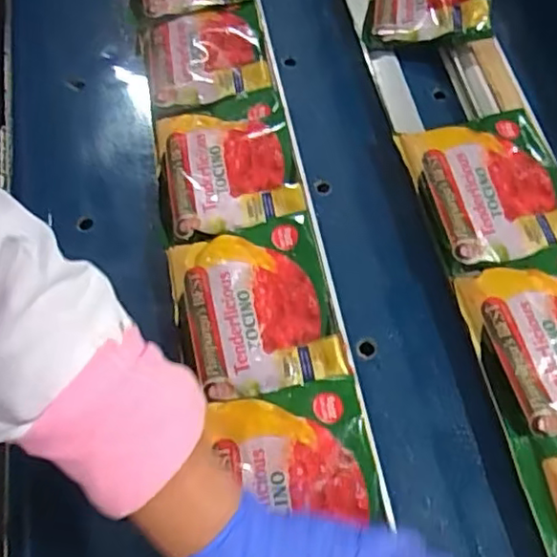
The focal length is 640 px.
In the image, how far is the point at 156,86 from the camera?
60.9cm

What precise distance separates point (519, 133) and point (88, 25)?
0.463 metres

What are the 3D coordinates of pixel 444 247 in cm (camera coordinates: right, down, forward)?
(14.1, -2.6, 54.3)

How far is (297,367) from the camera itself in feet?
1.637

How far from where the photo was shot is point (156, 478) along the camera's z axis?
344 millimetres

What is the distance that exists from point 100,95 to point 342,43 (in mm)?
257

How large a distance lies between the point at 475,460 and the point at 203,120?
37.3 cm

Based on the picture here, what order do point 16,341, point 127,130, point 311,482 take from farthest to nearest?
1. point 127,130
2. point 311,482
3. point 16,341

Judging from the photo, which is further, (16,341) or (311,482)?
(311,482)

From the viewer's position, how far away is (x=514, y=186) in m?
0.561

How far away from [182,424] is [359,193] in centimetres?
30.4

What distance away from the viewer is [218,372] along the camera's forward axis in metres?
0.497

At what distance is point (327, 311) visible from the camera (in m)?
0.505

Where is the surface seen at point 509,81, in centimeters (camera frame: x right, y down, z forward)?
(22.6, -19.2, 61.5)

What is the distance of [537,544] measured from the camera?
46.3cm

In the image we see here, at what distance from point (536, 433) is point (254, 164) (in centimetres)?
30.7

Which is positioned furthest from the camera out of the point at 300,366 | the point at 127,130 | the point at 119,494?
the point at 127,130

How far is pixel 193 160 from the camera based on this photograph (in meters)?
0.569

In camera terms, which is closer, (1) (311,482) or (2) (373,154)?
(1) (311,482)

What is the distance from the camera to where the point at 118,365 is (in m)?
0.344

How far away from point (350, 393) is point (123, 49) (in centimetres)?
42.0

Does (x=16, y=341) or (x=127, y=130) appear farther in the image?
(x=127, y=130)

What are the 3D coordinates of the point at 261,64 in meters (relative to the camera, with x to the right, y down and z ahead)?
(-0.017, -0.207, 0.605)
